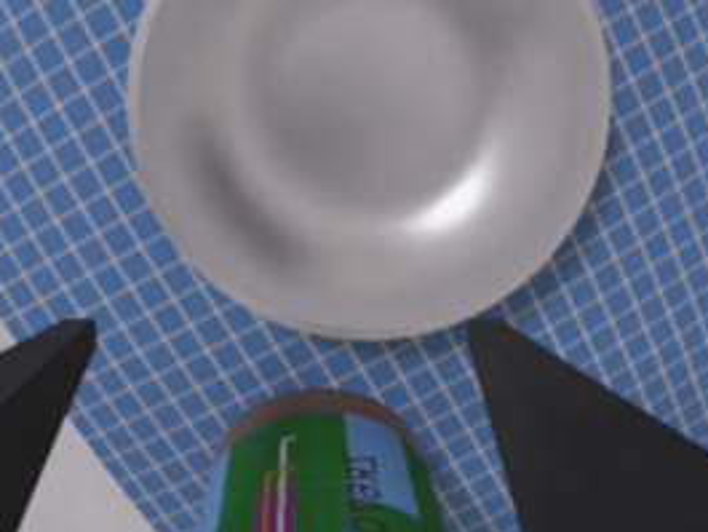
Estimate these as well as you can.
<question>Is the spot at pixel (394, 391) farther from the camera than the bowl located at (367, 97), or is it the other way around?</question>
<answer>It's the spot at pixel (394, 391).</answer>
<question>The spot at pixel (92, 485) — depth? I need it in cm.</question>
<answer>23.2 cm or so.</answer>
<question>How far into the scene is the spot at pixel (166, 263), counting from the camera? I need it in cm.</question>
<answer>Roughly 20.9 cm from the viewpoint.</answer>
